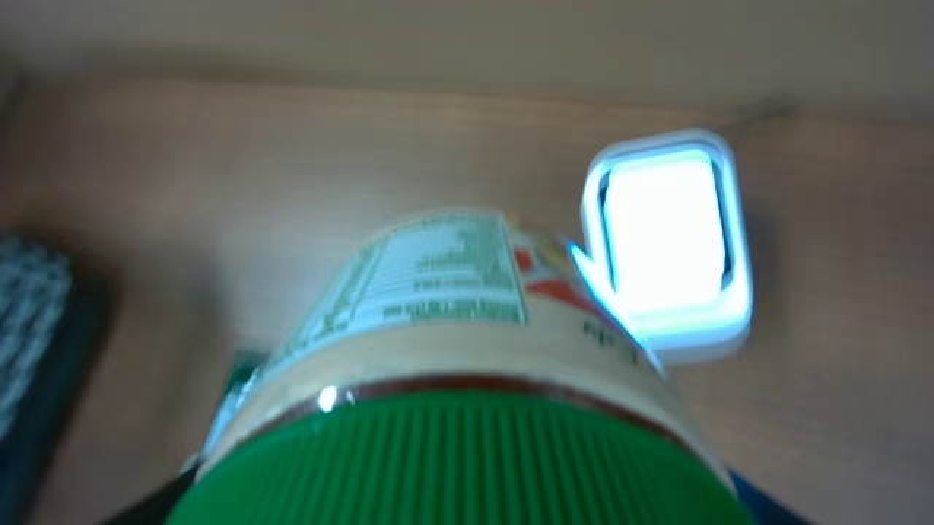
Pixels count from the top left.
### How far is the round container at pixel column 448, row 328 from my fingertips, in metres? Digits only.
0.037

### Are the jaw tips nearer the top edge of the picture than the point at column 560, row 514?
yes

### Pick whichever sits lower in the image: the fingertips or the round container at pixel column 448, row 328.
the fingertips

